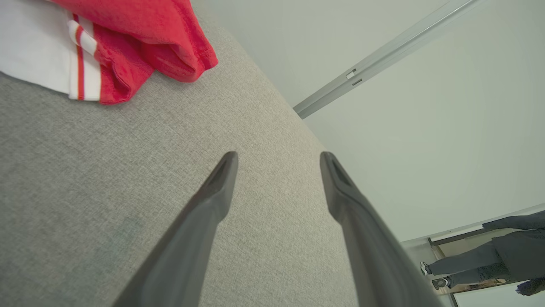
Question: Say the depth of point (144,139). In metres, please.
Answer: 0.163 meters

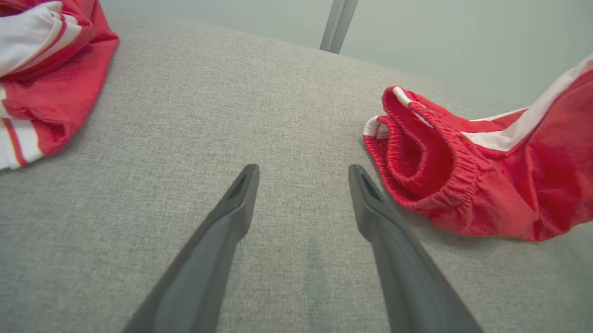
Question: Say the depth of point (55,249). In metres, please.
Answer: 0.109 meters

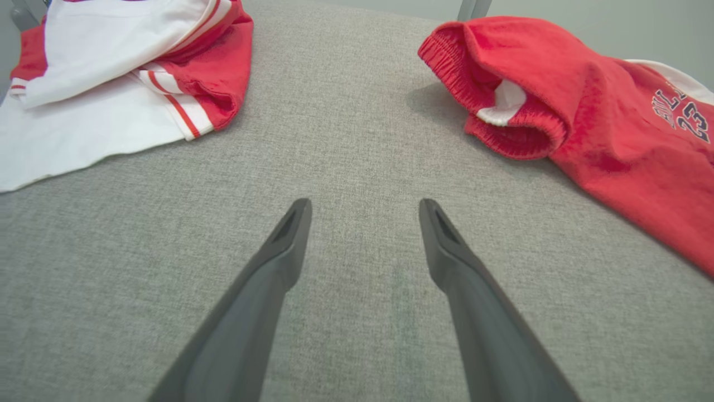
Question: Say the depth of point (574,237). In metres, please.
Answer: 0.151 meters

